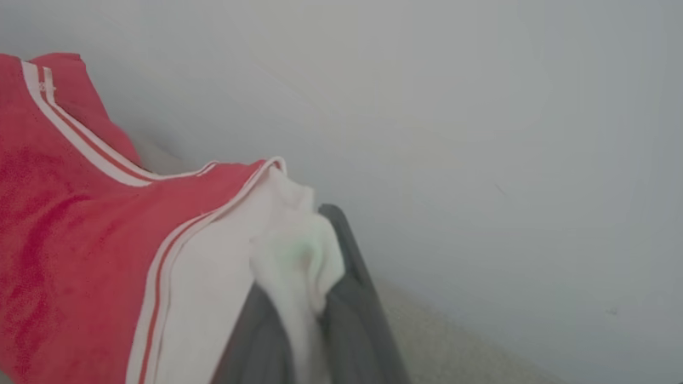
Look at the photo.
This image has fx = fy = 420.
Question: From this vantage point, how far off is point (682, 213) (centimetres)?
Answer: 31.4 cm

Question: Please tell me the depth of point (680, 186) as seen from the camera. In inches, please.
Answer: 11.8 in

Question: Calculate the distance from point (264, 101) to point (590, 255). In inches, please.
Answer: 11.7 in

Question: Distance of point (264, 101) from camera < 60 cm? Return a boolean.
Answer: true

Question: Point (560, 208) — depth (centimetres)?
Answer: 34.2 cm

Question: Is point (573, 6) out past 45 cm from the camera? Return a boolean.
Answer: false

